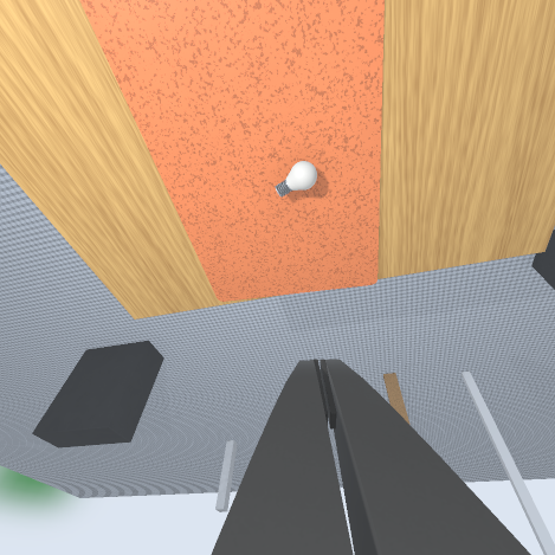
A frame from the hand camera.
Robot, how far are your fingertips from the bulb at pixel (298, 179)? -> I'd put it at 23.0 cm.
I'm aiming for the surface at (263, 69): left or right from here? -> Hmm, left.
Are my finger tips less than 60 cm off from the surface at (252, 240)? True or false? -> true
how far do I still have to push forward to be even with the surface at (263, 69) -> About 21.8 cm along the axis.
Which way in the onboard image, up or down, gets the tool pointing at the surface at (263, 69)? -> Camera frame says up.
